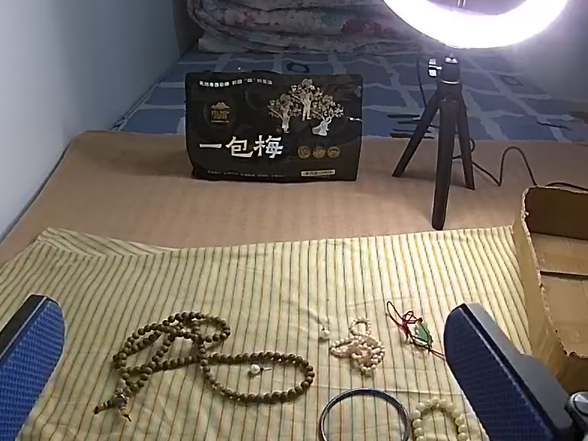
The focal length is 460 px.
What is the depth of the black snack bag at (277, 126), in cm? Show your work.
Actual span ≈ 23.5 cm
Edge pixels: (185, 126), (361, 126)
Span in the image = 361 - 185 = 176 px
Depth = focal length × actual span / span in the image = 460 × 23.5 / 176 = 61.4 cm
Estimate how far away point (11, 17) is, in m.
0.539
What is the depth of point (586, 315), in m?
0.363
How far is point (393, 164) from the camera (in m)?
0.674
